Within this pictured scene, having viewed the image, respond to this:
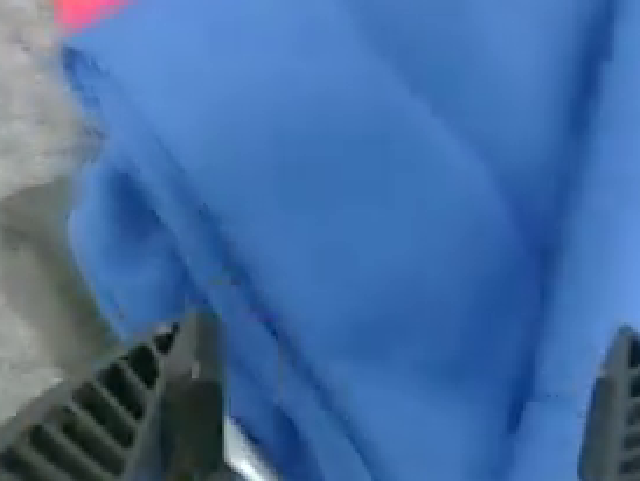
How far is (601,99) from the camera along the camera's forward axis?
198 millimetres

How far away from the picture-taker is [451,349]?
182mm

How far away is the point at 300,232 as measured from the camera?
173mm

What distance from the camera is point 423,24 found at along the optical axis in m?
0.188

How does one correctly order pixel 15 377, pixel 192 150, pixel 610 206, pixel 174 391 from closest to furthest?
pixel 174 391 < pixel 192 150 < pixel 610 206 < pixel 15 377

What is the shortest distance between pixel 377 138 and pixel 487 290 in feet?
0.108

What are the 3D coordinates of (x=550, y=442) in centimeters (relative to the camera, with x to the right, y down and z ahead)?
(3.9, 3.4, 18.3)

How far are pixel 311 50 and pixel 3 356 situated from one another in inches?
4.41

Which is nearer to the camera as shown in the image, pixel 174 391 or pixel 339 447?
pixel 174 391

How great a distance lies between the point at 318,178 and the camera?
175mm

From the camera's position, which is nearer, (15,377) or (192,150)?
(192,150)

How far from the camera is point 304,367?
0.175 m

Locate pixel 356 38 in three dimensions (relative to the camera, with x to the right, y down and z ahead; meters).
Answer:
(0.006, -0.035, 0.182)

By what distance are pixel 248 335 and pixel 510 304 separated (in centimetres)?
4.8

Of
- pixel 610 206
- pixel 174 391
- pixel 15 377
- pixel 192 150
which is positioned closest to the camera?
pixel 174 391

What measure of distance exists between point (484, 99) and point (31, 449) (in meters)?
0.114

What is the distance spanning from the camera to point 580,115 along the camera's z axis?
19.9cm

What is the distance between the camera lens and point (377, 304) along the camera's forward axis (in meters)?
0.177

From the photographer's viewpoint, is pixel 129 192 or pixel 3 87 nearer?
pixel 129 192

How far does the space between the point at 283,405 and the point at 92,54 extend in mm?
66

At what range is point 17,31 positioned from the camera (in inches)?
9.80

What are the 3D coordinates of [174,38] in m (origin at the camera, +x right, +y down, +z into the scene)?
(-0.024, -0.033, 0.172)
